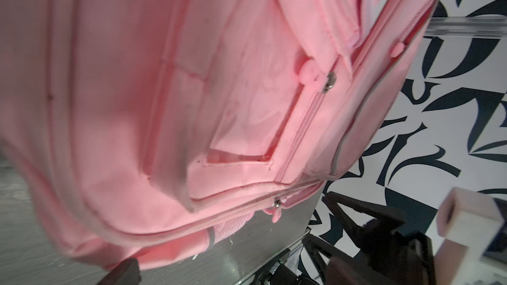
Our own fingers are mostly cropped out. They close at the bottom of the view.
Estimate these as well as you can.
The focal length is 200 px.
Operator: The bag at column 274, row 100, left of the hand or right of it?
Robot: right
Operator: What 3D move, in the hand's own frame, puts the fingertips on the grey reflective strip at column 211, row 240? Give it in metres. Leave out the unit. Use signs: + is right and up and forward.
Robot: [-0.01, -0.04, 0.06]
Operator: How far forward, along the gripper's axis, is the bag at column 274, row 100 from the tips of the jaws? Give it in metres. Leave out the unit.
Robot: 0.06
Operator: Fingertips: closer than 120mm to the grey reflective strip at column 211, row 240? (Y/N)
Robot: Y
